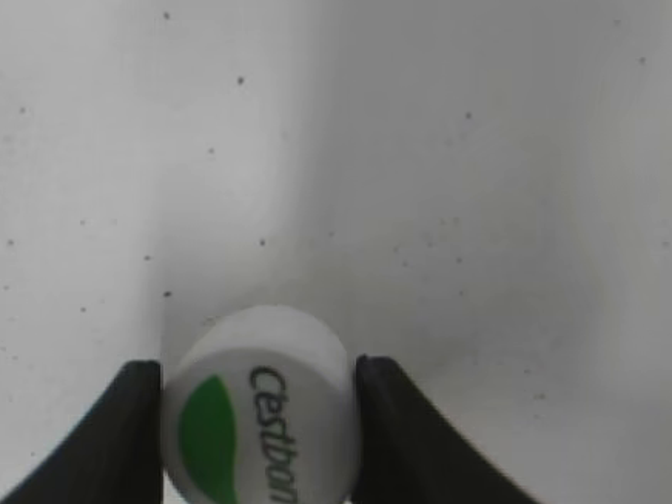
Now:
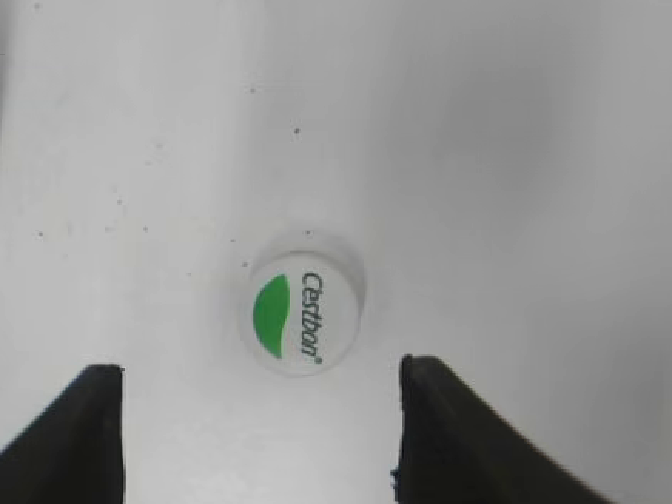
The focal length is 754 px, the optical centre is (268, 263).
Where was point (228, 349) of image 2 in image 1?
hidden
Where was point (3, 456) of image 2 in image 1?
on the gripper
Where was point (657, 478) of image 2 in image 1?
out of view
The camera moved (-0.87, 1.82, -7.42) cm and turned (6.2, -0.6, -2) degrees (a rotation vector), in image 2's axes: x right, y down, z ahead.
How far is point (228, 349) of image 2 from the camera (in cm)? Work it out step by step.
Match in image 1: hidden, so can't triangulate
Depth by eye: about 20.5 cm
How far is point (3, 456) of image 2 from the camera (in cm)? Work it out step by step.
Match in image 1: it moves with the camera, so can't triangulate
Depth by eye: about 8.9 cm
